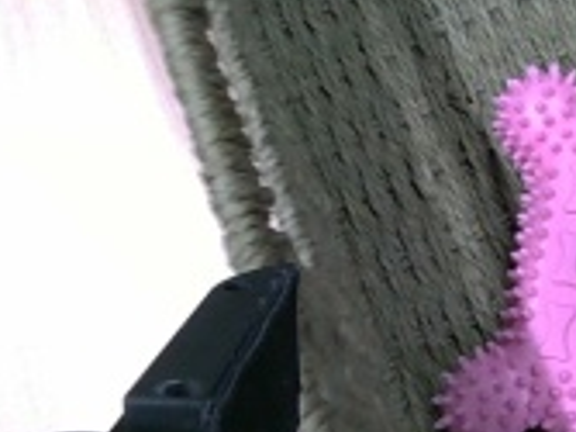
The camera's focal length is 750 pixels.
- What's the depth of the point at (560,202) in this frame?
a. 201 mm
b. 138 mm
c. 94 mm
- a
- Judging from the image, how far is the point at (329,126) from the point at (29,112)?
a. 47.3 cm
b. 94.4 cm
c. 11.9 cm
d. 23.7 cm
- c
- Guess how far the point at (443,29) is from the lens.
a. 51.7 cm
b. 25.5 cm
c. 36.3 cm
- b
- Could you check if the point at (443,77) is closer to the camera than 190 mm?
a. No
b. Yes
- a
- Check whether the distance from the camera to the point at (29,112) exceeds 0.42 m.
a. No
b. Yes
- a
